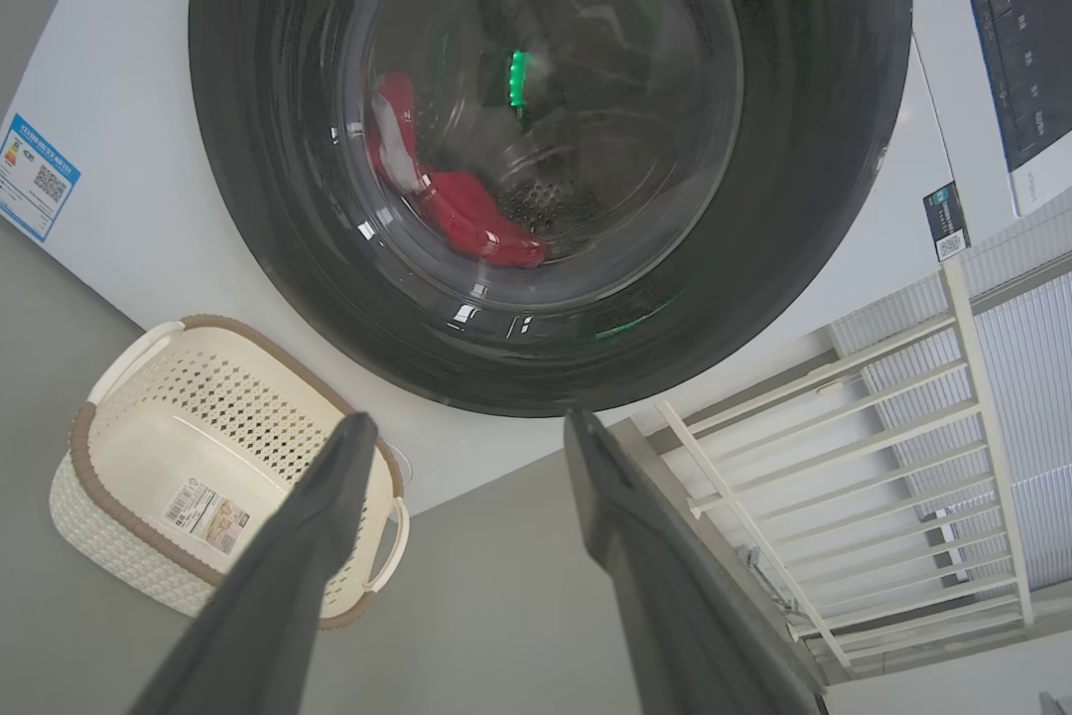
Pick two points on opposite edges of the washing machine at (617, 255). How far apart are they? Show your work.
Real size ≈ 80.5 cm
Edges: (50, 255), (947, 255)
Apparent size = 947 - 50 = 897 px
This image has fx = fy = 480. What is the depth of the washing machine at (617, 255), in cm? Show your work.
Distance from the camera = focal length · real size / apparent size = 480 · 80.5 / 897 = 43.1 cm
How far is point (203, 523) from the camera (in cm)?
50.2
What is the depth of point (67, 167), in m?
0.430
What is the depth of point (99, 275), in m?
0.484
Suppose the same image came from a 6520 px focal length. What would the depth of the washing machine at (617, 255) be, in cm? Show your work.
Distance from the camera = focal length · real size / apparent size = 6520 · 80.5 / 897 = 585.1 cm
